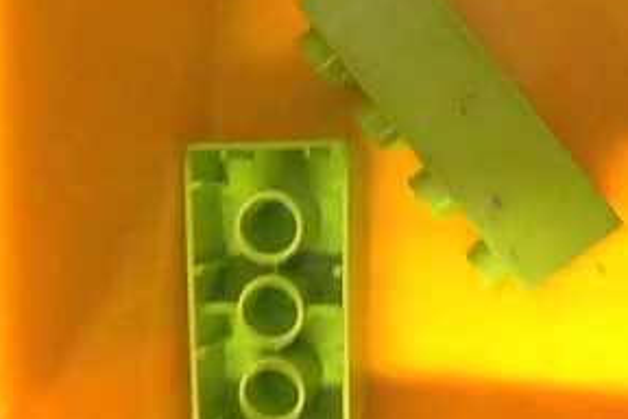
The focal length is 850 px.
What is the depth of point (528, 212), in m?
0.14
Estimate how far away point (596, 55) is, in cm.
16.1
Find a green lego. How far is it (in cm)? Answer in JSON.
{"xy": [387, 36], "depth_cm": 14.0}
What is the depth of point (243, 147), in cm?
15.6
